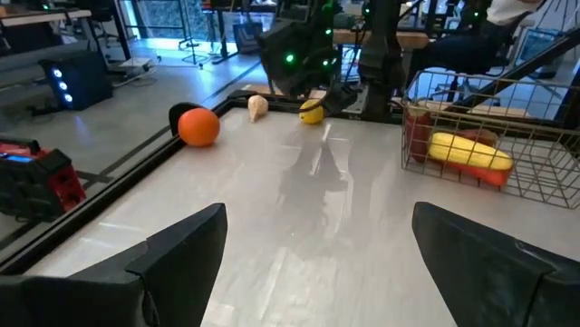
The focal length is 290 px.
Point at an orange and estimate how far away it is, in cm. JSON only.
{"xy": [198, 123], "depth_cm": 54.0}
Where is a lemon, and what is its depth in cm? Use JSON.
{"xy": [311, 117], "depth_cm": 64.1}
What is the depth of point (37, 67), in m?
2.700
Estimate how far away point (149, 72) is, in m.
3.875
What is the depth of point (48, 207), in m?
1.504
